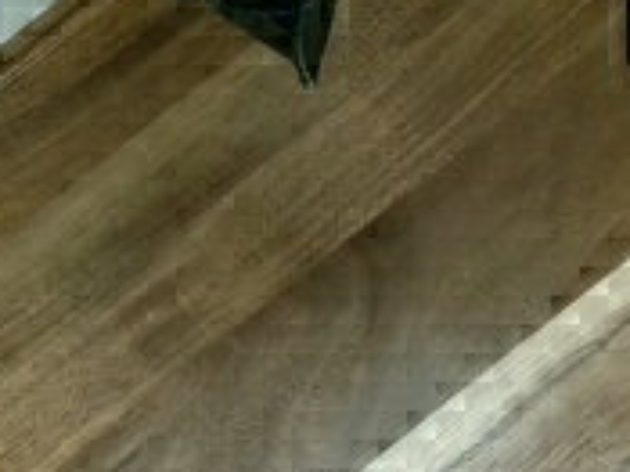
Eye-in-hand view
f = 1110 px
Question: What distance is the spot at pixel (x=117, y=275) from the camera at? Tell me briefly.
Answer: Roughly 436 mm.

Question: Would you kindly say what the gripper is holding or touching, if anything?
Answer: Nothing can be seen held or touched by the gripper in this view.

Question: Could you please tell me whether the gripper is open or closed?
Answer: Can't tell from this view

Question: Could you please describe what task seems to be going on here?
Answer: No clear task can be made out from this photo.

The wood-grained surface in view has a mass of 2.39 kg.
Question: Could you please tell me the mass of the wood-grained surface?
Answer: 2.39 kg

